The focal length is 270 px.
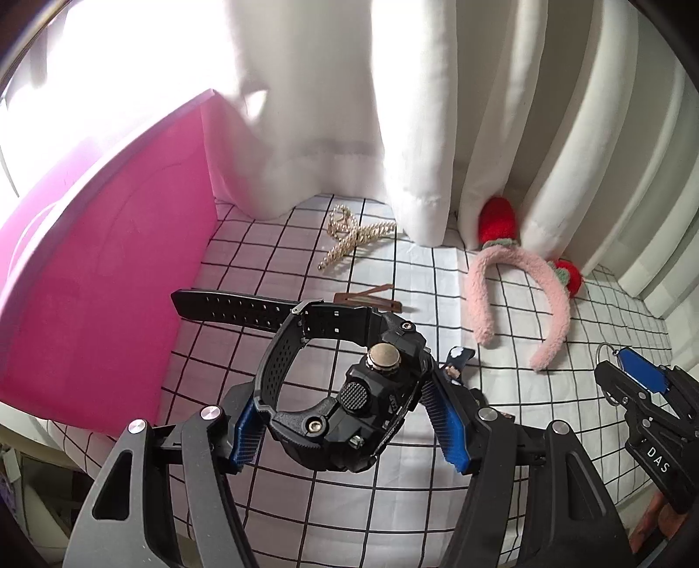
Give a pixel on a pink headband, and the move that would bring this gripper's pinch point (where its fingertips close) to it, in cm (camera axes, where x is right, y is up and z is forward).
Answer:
(555, 309), offset (25.9, 1.4, 13.3)

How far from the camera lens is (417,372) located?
79mm

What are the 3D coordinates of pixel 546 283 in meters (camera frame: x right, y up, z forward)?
(0.258, 0.012, 0.283)

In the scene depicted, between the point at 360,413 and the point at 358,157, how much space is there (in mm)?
340

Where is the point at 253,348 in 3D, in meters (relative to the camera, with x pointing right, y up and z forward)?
(-0.089, -0.052, 0.235)

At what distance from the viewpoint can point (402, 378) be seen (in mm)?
74

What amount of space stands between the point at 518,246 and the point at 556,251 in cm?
6.4

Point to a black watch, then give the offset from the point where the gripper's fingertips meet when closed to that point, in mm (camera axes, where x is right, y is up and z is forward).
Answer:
(344, 401), offset (-1, 5, -61)

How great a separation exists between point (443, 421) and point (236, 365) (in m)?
0.197

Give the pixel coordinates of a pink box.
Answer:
(101, 279)

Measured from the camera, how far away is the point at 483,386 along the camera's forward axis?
8.76 inches

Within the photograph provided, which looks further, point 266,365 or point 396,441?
point 396,441

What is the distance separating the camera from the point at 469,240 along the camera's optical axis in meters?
0.319

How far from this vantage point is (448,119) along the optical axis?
19.1 centimetres

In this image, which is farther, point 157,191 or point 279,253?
point 279,253

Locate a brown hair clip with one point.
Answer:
[371,301]

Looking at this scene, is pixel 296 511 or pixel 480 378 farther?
pixel 480 378

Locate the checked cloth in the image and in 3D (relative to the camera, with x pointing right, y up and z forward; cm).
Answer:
(437, 271), at (10.2, 2.4, 30.0)

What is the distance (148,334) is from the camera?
17.9 cm

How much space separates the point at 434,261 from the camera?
309 millimetres

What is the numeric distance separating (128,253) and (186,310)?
0.078 m

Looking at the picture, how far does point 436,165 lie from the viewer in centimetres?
23.1
